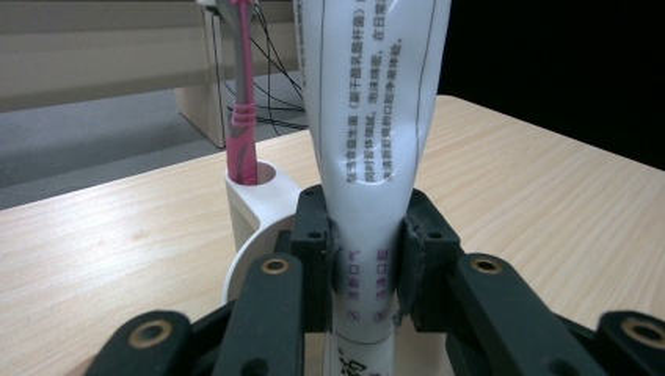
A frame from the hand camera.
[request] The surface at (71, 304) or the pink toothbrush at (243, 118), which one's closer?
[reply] pink toothbrush at (243, 118)
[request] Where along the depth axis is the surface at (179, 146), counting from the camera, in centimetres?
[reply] 168.5
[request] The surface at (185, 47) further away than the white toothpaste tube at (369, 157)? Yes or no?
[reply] yes
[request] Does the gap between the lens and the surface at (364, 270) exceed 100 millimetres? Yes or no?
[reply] no
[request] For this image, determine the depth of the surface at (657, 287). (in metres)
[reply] 0.243
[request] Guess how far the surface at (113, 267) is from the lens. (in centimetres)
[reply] 21.6
